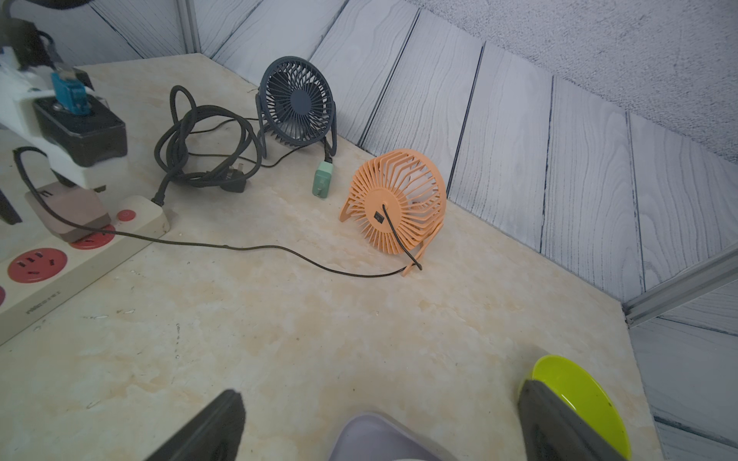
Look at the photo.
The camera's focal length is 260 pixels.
<question>How much farther forward along the gripper's pointing direction is the green plug near x=321, y=183 than the fingertips? Round it.</question>
<answer>36 centimetres.</answer>
<question>Tell me if the tool tip is pointed at the green plug near x=321, y=183 with no more than 3.4 centimetres of miss. Return a boolean.</question>
<answer>False</answer>
<question>To get the tool pointing straight at the orange desk fan near x=398, y=188, which way do I go and by how much? Round it.</question>
<answer>Right by 3 centimetres and up by 0 centimetres.</answer>
<question>what's the forward distance to the orange desk fan near x=398, y=188 from the fingertips along the approach axis
Round it.</question>
<answer>26 centimetres.</answer>
